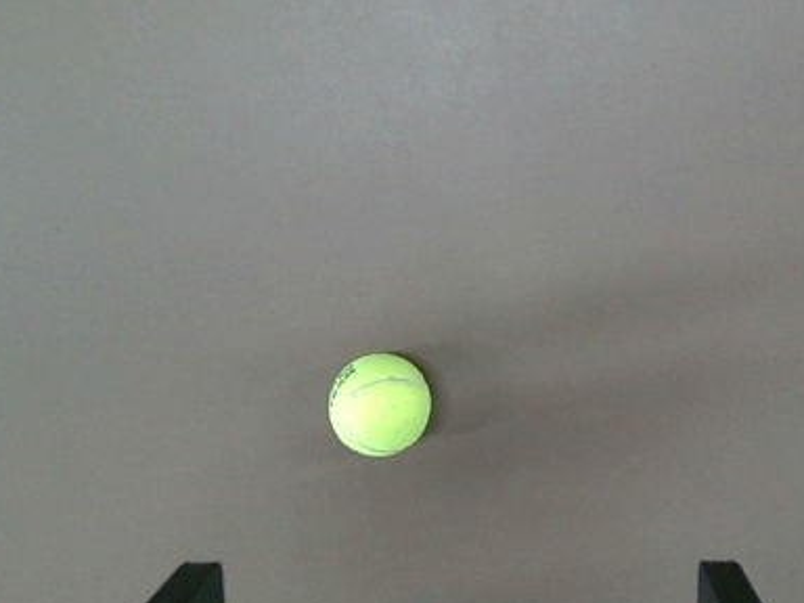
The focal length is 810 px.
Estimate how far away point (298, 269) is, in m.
0.553
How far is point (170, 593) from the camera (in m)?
0.147
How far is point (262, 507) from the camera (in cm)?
58.5
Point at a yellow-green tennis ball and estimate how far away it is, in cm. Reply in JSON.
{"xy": [380, 390], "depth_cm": 50.5}
